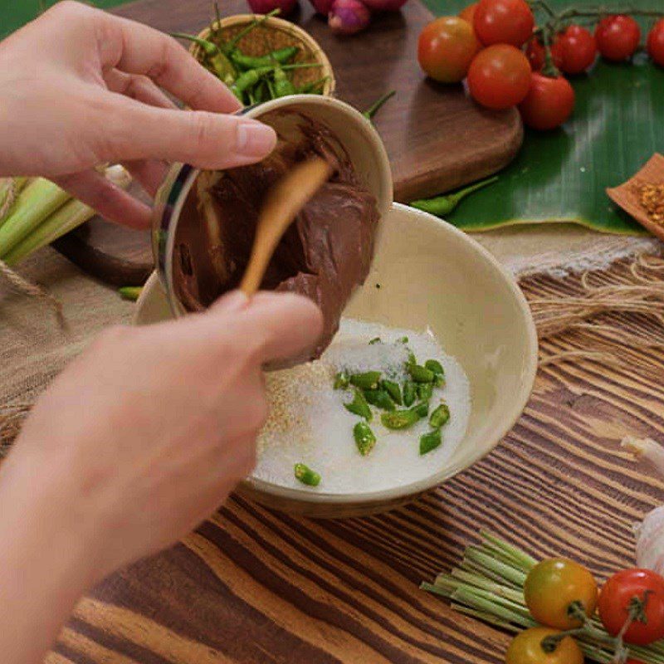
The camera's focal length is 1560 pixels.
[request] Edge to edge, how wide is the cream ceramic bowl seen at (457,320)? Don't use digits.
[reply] Nineteen centimetres.
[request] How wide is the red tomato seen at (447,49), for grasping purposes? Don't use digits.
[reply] Four centimetres.
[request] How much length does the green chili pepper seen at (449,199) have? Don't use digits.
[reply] Five centimetres.
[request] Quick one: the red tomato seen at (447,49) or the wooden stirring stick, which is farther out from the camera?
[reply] The red tomato.
